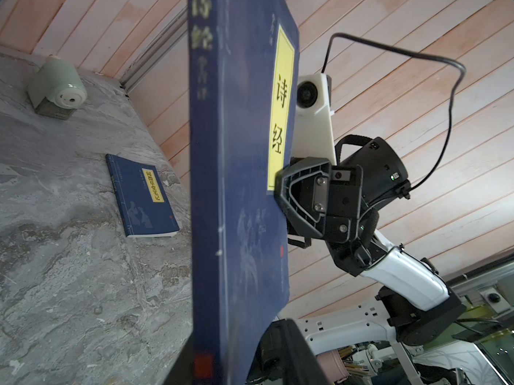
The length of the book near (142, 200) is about eighteen centimetres.
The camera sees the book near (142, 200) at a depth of fifty-four centimetres.
